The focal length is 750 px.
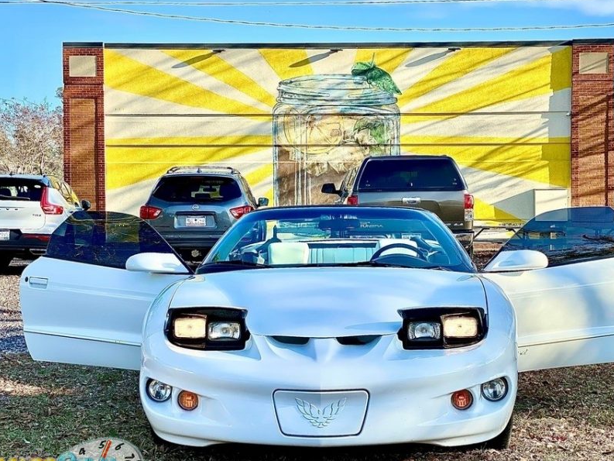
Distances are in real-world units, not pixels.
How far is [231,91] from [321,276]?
60.4ft

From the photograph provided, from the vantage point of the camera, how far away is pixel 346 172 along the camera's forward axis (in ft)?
70.8

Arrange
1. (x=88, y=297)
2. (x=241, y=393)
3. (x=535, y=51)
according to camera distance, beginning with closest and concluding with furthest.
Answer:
1. (x=241, y=393)
2. (x=88, y=297)
3. (x=535, y=51)

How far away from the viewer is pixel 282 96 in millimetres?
21452

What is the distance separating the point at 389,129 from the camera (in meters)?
21.5

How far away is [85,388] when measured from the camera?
5.32 m

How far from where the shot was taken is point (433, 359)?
3177mm

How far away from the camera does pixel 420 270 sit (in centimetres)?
394

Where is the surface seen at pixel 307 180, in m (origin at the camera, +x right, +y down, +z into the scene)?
(0.02, -1.43, 21.58)

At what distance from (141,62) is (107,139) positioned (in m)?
2.42

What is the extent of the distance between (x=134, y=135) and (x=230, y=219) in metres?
11.1

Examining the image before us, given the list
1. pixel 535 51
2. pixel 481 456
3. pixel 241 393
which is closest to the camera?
pixel 241 393

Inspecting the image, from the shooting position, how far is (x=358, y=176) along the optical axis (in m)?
11.4

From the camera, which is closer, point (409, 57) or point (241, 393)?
point (241, 393)

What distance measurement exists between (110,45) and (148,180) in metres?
3.96

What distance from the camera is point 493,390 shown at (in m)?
3.31

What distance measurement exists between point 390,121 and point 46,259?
17662mm

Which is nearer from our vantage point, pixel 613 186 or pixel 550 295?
pixel 550 295

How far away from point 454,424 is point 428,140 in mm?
18796

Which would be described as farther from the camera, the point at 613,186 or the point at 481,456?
the point at 613,186

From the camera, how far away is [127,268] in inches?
169

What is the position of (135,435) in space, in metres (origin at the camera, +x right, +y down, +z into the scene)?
(-0.95, 1.13, 4.17)

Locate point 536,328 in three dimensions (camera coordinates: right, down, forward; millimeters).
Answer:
(1313, 563, 4238)
